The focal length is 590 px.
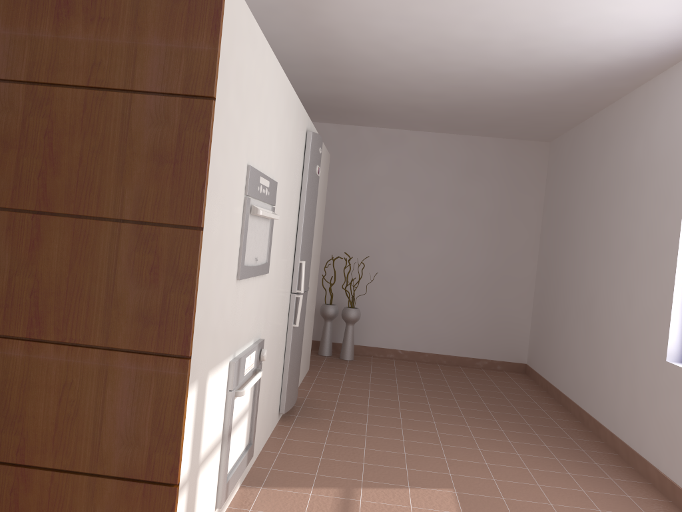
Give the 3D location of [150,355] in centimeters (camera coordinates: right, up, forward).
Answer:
(-59, -31, 183)

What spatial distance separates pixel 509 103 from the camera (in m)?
4.94

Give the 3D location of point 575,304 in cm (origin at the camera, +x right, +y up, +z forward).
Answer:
(200, -41, 504)

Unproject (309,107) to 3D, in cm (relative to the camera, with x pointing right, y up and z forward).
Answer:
(-31, 146, 583)

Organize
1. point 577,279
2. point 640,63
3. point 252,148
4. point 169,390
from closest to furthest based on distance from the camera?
1. point 169,390
2. point 252,148
3. point 640,63
4. point 577,279

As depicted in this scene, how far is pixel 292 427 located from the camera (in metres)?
3.76

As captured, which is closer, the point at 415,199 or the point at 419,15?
the point at 419,15

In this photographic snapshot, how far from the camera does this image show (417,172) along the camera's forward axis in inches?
254

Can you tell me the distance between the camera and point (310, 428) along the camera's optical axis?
378 centimetres

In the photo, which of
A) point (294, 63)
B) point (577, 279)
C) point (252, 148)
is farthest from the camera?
point (577, 279)

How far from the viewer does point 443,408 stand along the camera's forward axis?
459cm

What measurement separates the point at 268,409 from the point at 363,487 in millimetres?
749

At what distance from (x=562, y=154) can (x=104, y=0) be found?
16.3ft

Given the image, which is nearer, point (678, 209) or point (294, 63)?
point (678, 209)

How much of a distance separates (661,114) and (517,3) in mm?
1434

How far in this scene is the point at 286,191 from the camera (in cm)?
329

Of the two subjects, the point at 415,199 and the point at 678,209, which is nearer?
the point at 678,209

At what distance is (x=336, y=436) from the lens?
3.68m

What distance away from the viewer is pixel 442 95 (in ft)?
16.1

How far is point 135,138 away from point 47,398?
860 millimetres

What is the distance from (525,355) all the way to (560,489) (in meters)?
3.32

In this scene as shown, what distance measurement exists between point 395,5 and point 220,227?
6.05 feet

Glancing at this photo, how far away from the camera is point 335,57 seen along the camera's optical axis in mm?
4173
